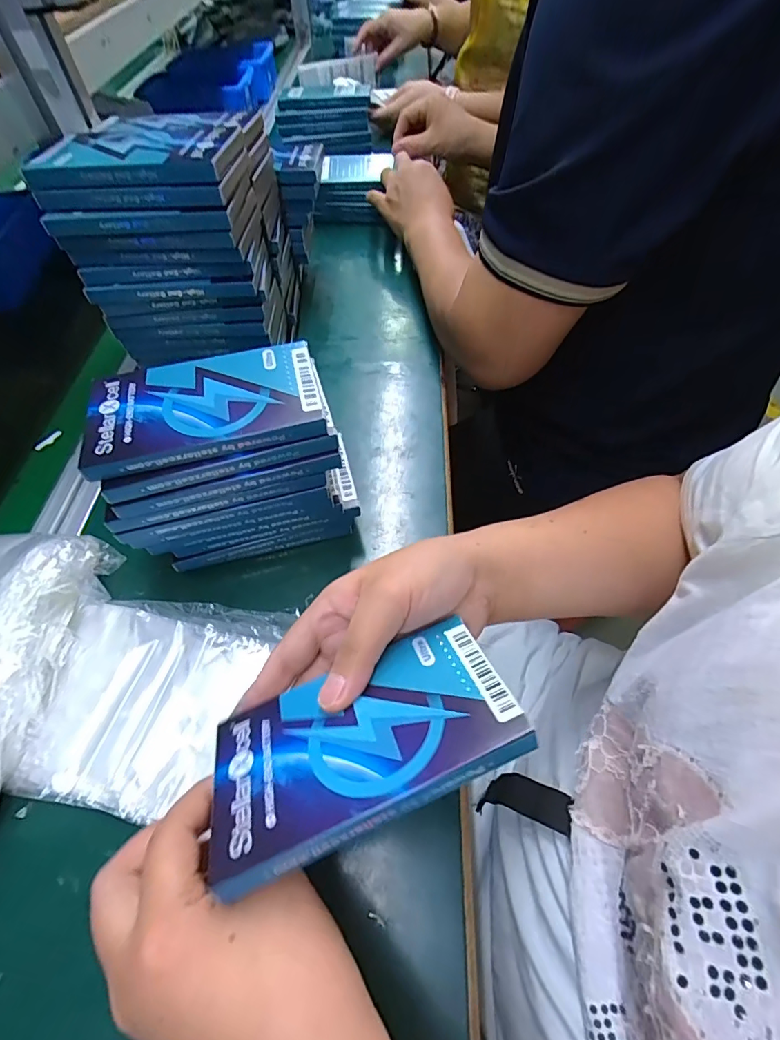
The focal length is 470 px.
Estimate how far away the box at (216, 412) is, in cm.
28.1
